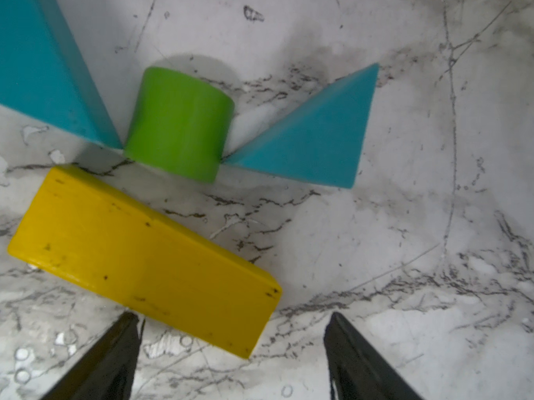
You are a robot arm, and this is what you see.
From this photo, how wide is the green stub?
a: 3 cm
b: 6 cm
a
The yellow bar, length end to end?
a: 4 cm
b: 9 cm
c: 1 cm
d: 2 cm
b
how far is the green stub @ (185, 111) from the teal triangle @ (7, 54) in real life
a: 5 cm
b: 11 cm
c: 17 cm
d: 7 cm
a
